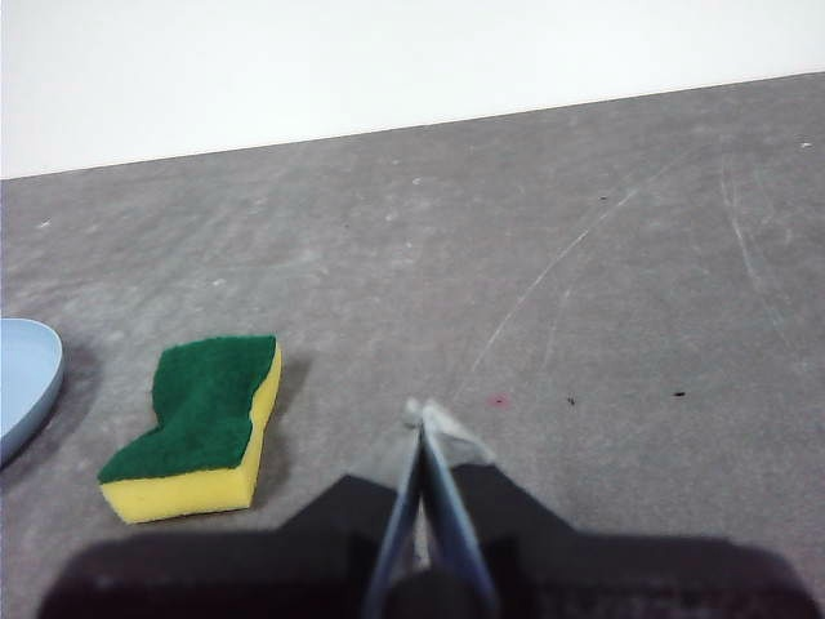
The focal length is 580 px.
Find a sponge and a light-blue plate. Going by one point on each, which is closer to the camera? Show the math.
Sponge: at (194, 464), depth ~ 26.2 cm
Light-blue plate: at (30, 344), depth ~ 39.7 cm
Depths: 26.2 < 39.7
Answer: sponge
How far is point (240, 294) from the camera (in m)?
0.452
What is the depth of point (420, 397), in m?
0.322
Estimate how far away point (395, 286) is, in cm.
42.6
